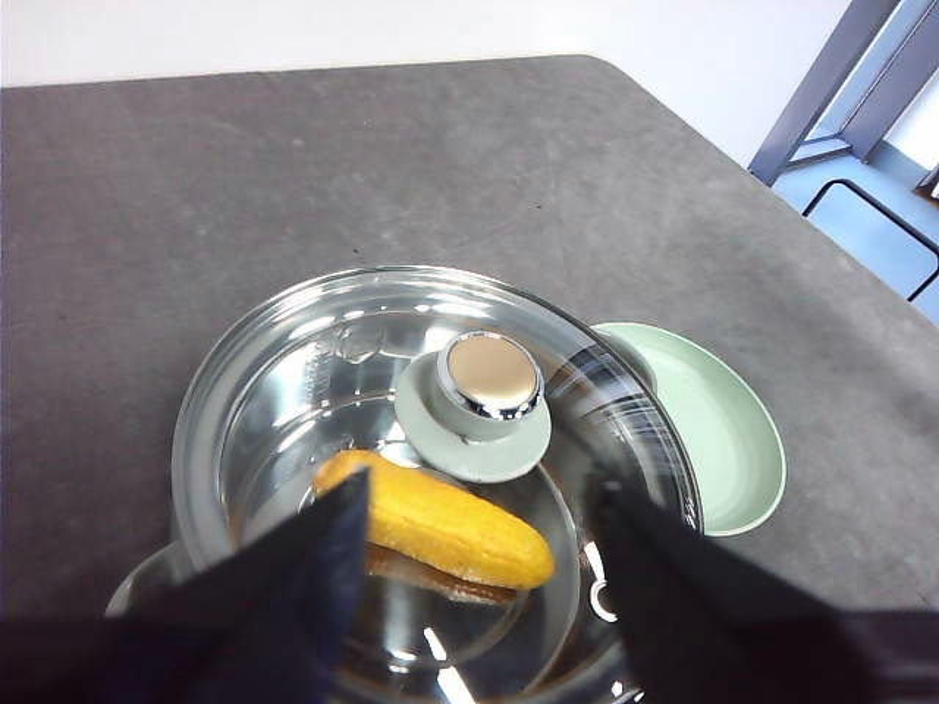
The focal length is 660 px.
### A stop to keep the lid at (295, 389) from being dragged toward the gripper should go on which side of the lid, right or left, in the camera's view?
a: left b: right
b

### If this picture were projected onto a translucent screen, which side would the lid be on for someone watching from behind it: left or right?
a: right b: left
a

